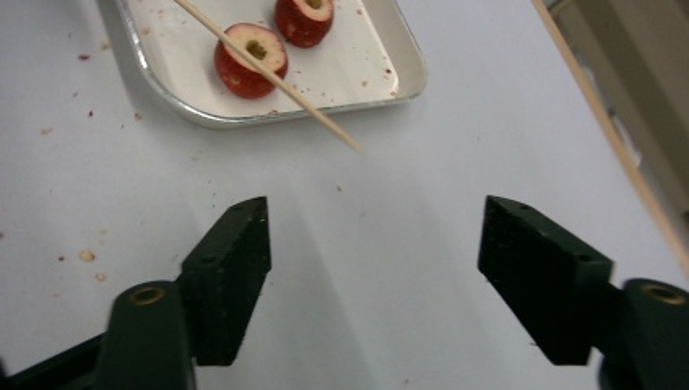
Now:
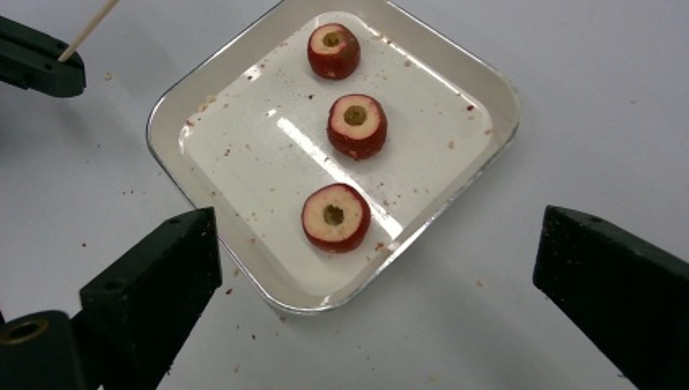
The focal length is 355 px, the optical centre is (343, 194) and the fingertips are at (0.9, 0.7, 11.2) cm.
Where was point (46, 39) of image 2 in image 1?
out of view
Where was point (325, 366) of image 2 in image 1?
[165, 180]
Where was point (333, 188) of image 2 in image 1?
[266, 31]
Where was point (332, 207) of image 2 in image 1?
[257, 44]
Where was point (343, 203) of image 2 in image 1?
[269, 48]
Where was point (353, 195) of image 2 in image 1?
[281, 48]
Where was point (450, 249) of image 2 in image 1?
[329, 151]
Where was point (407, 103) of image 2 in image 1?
[346, 35]
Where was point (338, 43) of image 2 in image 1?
out of view
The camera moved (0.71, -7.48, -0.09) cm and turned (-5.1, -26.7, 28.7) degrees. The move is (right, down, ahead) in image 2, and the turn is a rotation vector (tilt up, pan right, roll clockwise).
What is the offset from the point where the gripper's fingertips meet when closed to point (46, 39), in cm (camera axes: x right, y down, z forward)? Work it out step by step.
Same point in image 1: out of view, so can't triangulate
Depth ≈ 16.6 cm
Right of the camera ≈ -14.1 cm
Down from the camera ≈ -7.3 cm
From the fingertips = (right, down, depth) − fingertips = (-14.1, -7.3, 16.6) − (0.9, 0.7, 11.2) = (-15.0, -8.0, 5.4) cm
If I closed now, would that point be between the fingertips? no
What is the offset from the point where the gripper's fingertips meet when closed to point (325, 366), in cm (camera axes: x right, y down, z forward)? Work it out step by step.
Same point in image 1: (165, 180)
Lens distortion: small
Corrected for the turn = (165, 180) rotated by (5.1, 26.7, -28.7) degrees = (343, 192)
Shift in y = 192 − 366 = -174 px
Pixels from centre = 192 − 194 = -2 px
Depth = (focal length × move down − pixels from centre × move ahead) ÷ shift = (355 × (-7.48) − (-2) × (-0.09)) ÷ (-174) = (-2655.4 − 0.18) ÷ (-174) = -2655.58 ÷ (-174) = 15.3 cm
Right of the camera = (x − centre x) × depth ÷ focal length = (325 − 343) × 15.3 ÷ 355 = -0.8 cm
Down from the camera = (y − centre y) × depth ÷ focal length = (366 − 194) × 15.3 ÷ 355 = 7.4 cm
From the fingertips = (right, down, depth) − fingertips = (-0.8, 7.4, 15.3) − (0.9, 0.7, 11.2) = (-1.7, 6.7, 4.1) cm
If I closed now, would that point be between the fingertips? no
